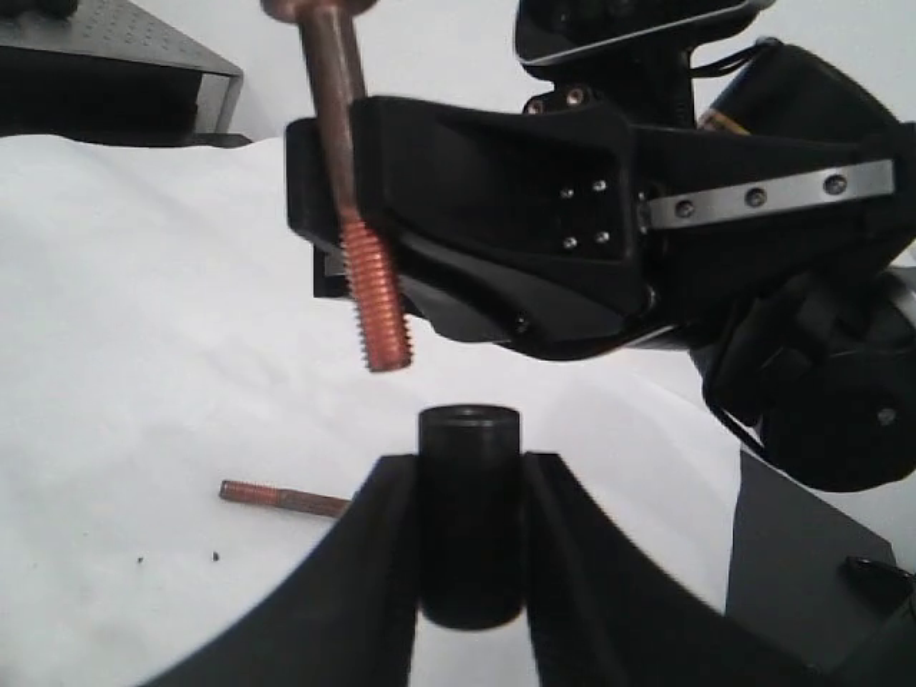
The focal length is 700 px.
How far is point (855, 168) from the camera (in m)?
0.14
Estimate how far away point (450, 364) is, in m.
0.55
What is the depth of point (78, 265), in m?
0.44
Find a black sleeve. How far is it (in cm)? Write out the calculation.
Location: (470, 442)
Edges: (467, 405), (473, 629)
Span in the image = √((473 - 467)² + (629 - 405)²) = 224 px
Real span ≈ 3.3 cm
Distance = focal length · real span / span in the image = 700 · 3.3 / 224 = 10.3 cm
